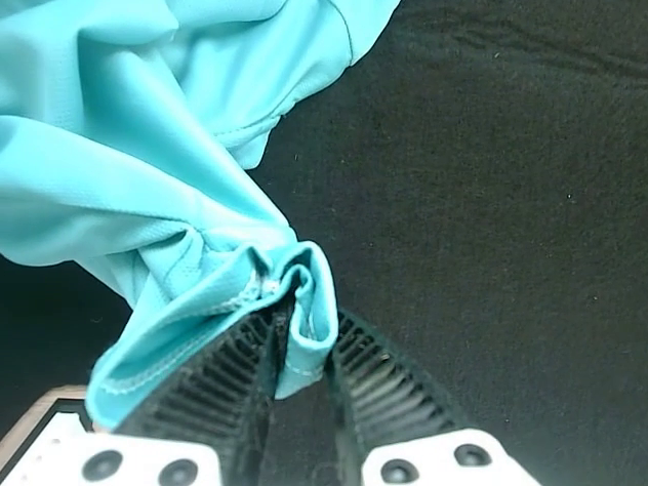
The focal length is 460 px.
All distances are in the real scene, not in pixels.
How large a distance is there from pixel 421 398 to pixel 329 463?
19.4 cm

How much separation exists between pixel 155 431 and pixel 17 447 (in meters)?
0.193

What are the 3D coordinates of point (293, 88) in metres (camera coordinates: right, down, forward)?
(-0.014, -0.070, 0.210)

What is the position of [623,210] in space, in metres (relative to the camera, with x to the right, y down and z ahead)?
(0.184, -0.020, 0.289)

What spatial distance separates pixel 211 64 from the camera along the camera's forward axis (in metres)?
0.197

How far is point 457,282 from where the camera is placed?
269 millimetres

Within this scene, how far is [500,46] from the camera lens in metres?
0.257

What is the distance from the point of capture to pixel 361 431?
0.284ft

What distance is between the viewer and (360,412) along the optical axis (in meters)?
0.091

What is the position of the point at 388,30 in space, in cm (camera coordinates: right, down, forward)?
(3.3, -11.1, 24.2)

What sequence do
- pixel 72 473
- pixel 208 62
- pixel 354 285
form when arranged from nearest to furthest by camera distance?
pixel 72 473
pixel 208 62
pixel 354 285

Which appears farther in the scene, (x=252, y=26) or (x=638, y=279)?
(x=638, y=279)

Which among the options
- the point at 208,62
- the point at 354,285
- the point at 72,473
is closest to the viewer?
the point at 72,473

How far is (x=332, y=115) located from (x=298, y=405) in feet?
0.511

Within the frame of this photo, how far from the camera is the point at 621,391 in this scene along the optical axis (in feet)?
0.998

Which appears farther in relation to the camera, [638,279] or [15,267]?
[638,279]

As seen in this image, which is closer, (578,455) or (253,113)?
(253,113)

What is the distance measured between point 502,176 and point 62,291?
0.783 feet

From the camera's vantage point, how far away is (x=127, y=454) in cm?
7.6

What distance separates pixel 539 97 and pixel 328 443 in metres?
0.228

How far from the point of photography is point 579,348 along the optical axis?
0.961 ft

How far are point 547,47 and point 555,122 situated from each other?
0.138 ft

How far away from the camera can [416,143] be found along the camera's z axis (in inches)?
9.97
